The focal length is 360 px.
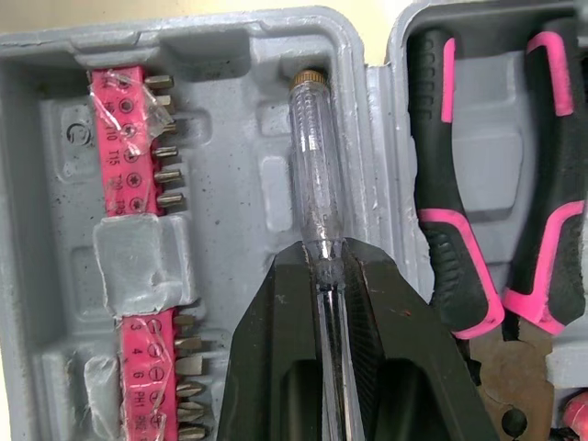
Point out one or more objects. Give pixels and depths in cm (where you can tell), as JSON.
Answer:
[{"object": "bit strips", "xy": [139, 137], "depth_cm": 11.4}, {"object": "clear screwdriver", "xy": [312, 155]}]

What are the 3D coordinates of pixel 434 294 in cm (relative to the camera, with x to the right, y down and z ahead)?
(4.5, 2.4, 11.6)

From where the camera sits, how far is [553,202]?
114 millimetres

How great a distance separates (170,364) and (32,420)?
4.8 cm

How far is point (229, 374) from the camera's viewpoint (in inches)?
2.34

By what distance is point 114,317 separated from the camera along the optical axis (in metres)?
0.12

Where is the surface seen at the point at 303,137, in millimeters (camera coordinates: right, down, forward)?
(2, -26, 109)

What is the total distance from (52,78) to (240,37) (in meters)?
0.07

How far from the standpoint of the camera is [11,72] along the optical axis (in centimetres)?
11.2

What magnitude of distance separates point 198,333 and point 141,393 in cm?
2.5

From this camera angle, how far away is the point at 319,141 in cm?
10.7

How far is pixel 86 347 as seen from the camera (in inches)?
4.80

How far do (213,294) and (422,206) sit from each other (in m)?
0.07

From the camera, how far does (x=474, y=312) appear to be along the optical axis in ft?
0.37

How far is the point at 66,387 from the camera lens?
0.390 feet
